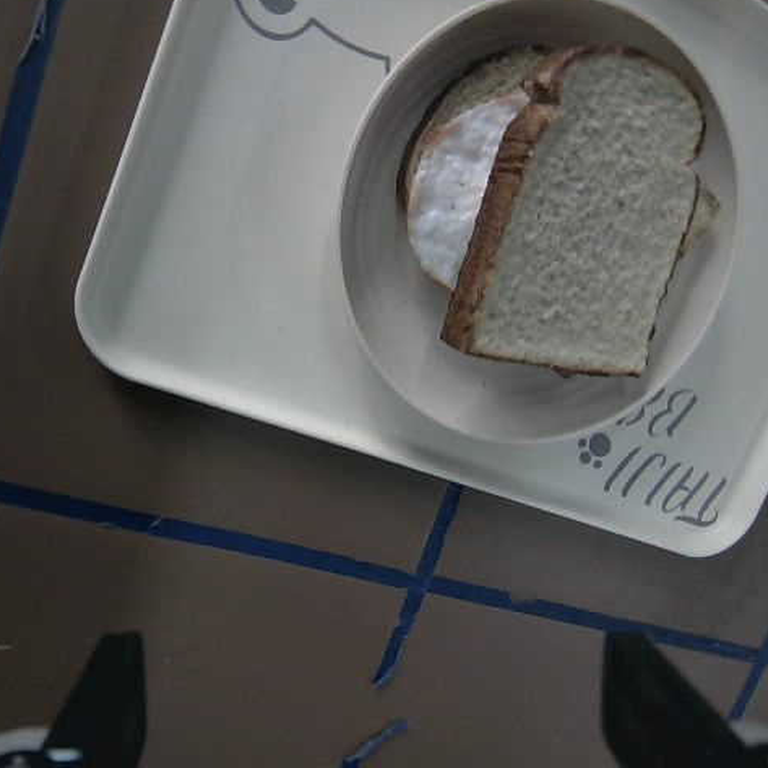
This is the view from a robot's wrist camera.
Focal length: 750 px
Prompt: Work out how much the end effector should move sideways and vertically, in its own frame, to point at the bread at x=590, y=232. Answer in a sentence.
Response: Move the gripper 105 mm to the right and 101 mm up.

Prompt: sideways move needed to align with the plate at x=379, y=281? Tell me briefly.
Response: About 21 mm to the right.

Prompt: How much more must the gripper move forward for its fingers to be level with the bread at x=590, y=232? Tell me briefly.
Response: Still 170 mm.

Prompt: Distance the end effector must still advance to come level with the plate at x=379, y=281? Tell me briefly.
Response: Around 221 mm forward.

